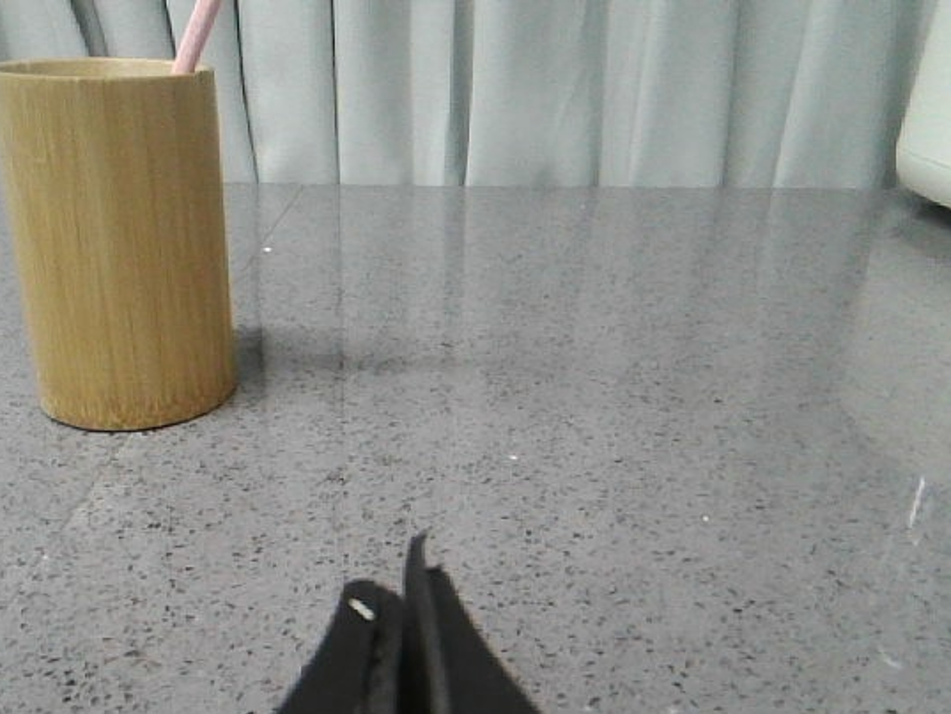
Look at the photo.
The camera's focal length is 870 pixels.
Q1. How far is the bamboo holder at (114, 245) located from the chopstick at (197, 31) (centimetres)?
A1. 8.0

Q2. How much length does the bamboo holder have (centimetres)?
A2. 15.0

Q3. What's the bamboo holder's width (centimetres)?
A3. 7.5

